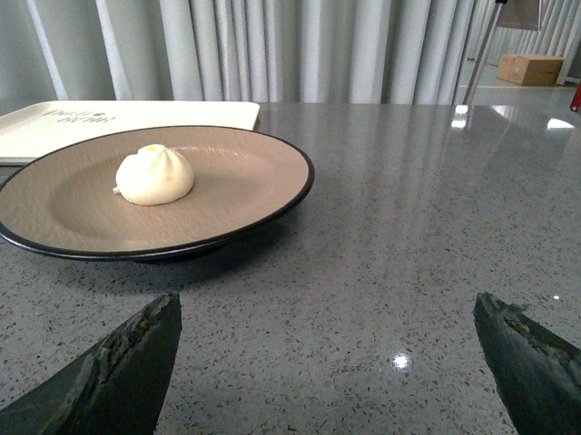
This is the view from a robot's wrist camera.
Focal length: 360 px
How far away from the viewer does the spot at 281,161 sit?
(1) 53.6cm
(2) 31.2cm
(2) 31.2cm
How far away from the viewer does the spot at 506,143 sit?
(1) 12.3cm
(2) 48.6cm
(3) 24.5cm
(2) 48.6cm
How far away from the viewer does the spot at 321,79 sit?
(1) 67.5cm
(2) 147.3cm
(1) 67.5cm
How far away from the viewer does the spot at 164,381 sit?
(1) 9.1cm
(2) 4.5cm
(1) 9.1cm
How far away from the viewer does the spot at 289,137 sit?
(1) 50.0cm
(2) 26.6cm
(1) 50.0cm
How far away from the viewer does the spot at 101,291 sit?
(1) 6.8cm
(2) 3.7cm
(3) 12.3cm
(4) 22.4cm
(4) 22.4cm
